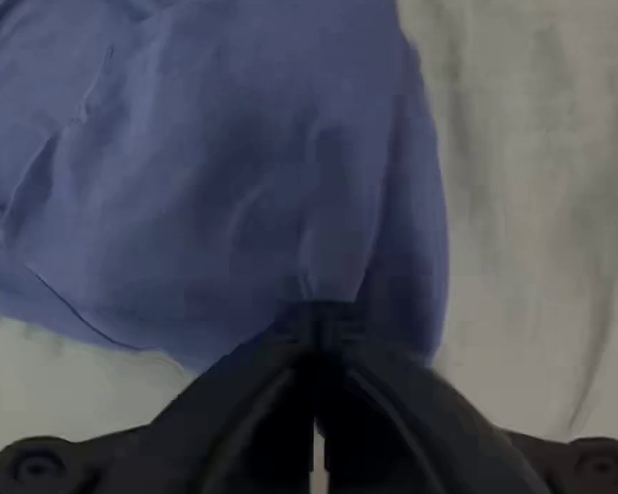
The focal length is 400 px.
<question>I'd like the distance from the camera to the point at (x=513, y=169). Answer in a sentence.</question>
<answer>The range from the camera to the point at (x=513, y=169) is 13.5 cm.</answer>
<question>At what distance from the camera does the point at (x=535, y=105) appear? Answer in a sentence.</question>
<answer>From the look of it, the point at (x=535, y=105) is 13.7 cm from the camera.</answer>
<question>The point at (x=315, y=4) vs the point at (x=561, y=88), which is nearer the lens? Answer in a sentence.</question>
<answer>Of the point at (x=315, y=4) and the point at (x=561, y=88), the camera is closer to the point at (x=561, y=88).</answer>
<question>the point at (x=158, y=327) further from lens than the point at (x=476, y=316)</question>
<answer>Yes.</answer>
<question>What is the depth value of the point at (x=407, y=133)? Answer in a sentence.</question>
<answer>The picture puts the point at (x=407, y=133) at a depth of 14.9 cm.</answer>
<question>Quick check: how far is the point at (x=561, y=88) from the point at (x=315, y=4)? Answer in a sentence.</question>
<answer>Measured in 3D, the distance from the point at (x=561, y=88) to the point at (x=315, y=4) is 12.3 cm.</answer>
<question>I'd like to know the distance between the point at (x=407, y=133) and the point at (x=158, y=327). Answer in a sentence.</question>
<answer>The distance separating the point at (x=407, y=133) and the point at (x=158, y=327) is roughly 13.6 cm.</answer>
